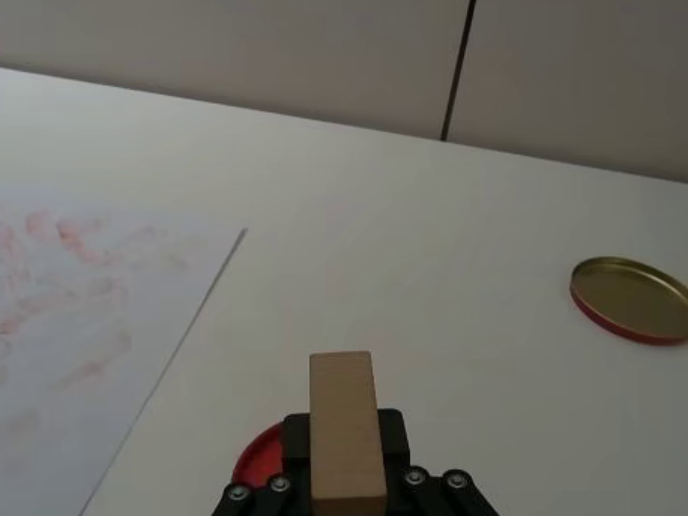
- which one is more distant the spot at pixel (500, 467) or the spot at pixel (68, 249)
A. the spot at pixel (68, 249) B. the spot at pixel (500, 467)
- A
- Is the spot at pixel (546, 411) nearer the camera than the spot at pixel (72, 435) is?
A. No B. Yes
- A
- Is the spot at pixel (679, 386) less than 570 millimetres from the camera?
A. Yes B. No
- A
